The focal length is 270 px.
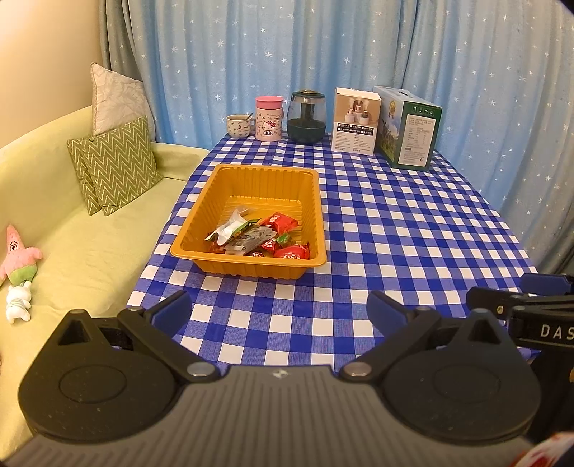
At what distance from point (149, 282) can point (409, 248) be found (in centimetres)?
45.3

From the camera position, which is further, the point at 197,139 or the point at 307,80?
the point at 197,139

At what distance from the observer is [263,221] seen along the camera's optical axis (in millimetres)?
494

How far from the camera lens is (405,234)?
0.487m

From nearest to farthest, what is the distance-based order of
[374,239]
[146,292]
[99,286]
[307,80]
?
[146,292], [374,239], [99,286], [307,80]

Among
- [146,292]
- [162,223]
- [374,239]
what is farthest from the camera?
[162,223]

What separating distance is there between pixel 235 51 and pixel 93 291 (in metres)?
1.092

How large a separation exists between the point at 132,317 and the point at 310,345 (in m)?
0.274

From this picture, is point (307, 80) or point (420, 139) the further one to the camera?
point (307, 80)

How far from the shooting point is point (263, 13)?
815 mm

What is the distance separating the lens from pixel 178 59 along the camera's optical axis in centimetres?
106.4

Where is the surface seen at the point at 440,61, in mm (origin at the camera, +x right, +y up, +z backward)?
(587, 604, -711)

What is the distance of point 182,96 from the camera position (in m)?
1.189

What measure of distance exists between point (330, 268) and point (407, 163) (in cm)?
46.6

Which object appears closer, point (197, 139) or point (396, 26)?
point (396, 26)

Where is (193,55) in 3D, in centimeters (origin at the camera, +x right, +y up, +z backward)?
(-41.6, 82.3, -105.1)

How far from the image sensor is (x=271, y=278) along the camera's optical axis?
39.9 cm

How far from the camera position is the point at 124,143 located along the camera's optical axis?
1047 millimetres

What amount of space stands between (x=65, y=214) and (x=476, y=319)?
1.417 meters

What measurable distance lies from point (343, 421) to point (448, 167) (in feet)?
3.028

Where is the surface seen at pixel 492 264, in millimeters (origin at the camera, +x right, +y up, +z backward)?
(430, -77, -413)

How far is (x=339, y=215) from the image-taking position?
528 millimetres

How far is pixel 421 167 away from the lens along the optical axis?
0.697m
